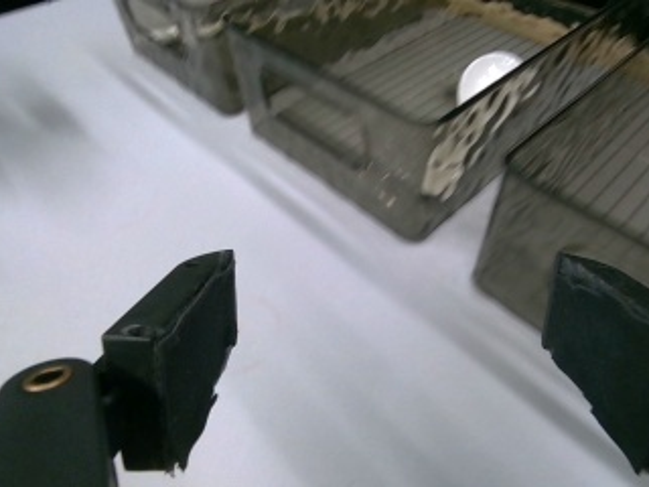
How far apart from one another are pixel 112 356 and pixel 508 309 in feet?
0.597

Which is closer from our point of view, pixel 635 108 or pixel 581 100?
pixel 581 100

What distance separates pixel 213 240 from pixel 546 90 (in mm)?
199

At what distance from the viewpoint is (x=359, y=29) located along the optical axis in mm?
335

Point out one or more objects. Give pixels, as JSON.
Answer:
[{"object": "spoon", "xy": [485, 76]}]

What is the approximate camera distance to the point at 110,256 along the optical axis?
0.803 ft

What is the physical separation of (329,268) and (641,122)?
23.1 centimetres

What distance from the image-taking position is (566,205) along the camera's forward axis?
0.145m

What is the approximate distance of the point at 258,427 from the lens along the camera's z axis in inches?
7.09

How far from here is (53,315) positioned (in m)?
0.223

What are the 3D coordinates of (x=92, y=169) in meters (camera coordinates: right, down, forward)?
(-0.151, -0.048, 0.294)

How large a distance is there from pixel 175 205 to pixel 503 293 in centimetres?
18.8

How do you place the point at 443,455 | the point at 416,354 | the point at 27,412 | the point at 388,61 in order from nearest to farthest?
the point at 27,412, the point at 443,455, the point at 416,354, the point at 388,61

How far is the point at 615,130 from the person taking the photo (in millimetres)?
275

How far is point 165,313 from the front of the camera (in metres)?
0.069

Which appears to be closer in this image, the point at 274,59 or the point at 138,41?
the point at 274,59

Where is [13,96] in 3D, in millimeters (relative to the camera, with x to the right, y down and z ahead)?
(-246, -117, 359)

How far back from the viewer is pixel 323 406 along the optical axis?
0.599 feet
